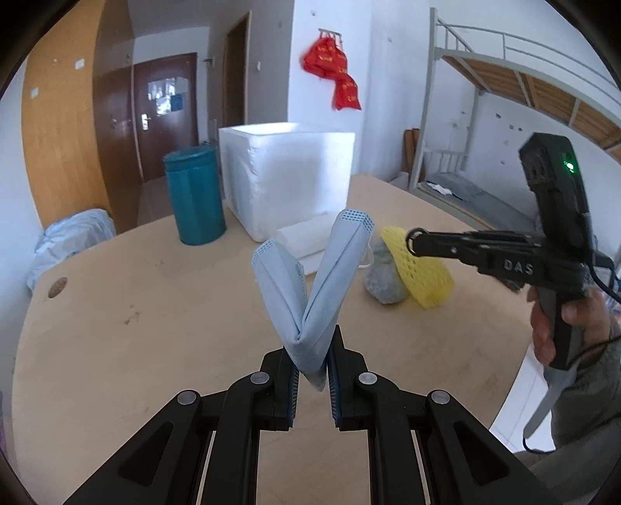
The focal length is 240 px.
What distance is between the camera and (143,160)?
2747mm

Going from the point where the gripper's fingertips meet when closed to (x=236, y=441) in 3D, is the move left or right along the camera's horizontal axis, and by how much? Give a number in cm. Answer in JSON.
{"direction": "left", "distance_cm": 2.0}

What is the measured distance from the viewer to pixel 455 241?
0.528ft

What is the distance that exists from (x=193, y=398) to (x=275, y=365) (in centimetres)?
3.4

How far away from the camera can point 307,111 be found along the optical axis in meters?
1.410

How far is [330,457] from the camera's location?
5.51 inches

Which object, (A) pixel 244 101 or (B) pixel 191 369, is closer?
(B) pixel 191 369

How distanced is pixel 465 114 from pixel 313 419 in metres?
2.626

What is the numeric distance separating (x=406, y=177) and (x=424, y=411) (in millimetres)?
2505

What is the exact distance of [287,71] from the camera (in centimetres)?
116.6

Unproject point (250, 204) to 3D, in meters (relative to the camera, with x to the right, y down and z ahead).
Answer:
(-0.086, -0.092, 0.316)

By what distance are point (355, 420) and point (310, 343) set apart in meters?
0.030

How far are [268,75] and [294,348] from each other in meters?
1.998

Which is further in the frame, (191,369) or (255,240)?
(255,240)

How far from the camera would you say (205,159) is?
284mm

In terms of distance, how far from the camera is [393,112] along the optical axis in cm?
180.7

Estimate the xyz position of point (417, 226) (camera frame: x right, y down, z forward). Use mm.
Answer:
(206, -85, 433)

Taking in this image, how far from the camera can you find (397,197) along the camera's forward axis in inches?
21.64

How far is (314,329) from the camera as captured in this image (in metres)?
0.077

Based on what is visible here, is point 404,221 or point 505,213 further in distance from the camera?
point 505,213

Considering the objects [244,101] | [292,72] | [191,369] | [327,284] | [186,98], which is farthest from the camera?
[186,98]

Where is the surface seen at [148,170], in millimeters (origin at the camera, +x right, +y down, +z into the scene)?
(-2607, -1582, 2884)

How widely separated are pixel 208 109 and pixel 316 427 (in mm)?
4030

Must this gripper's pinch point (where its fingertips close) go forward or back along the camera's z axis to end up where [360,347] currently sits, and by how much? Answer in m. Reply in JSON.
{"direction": "forward", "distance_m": 0.093}

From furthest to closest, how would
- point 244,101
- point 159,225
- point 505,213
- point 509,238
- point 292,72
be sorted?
point 244,101, point 505,213, point 292,72, point 159,225, point 509,238

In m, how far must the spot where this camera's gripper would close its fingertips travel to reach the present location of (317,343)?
0.052

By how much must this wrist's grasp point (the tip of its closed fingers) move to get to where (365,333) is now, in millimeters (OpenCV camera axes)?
(55, 31, 107)
